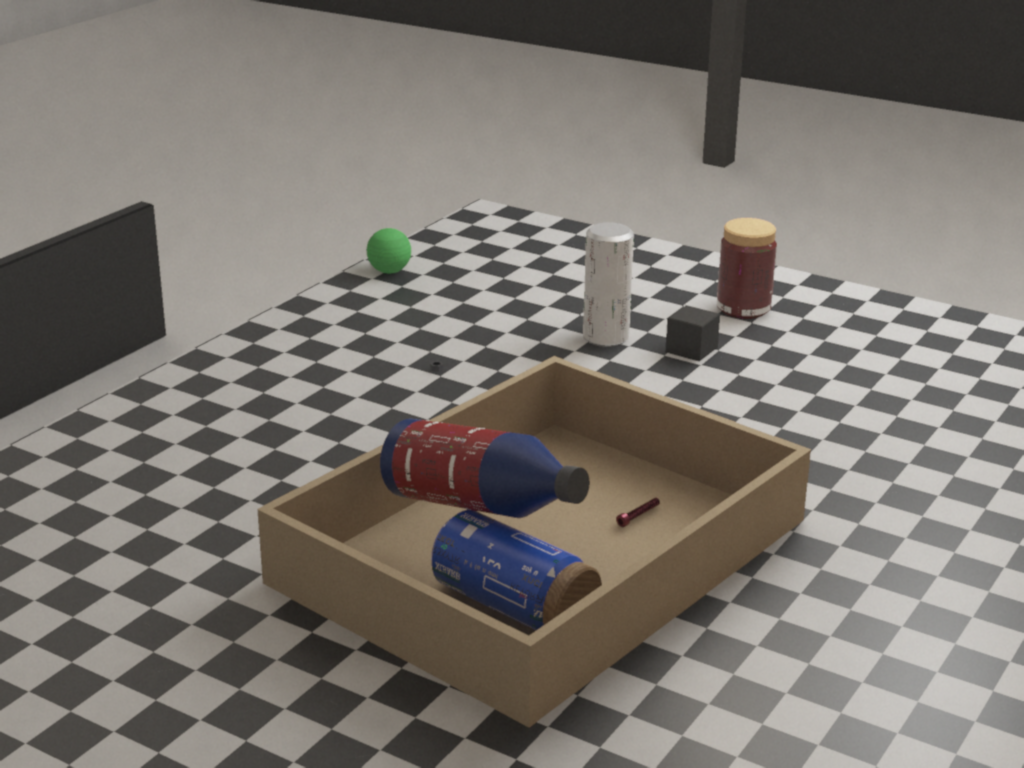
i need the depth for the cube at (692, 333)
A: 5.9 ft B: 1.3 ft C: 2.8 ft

A

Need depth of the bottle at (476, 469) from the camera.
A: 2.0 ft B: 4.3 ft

B

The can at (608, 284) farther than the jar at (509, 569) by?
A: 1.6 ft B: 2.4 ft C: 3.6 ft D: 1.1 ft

A

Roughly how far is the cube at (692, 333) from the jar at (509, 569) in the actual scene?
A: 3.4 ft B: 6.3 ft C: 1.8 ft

C

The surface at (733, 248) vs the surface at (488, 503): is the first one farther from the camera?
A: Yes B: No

A

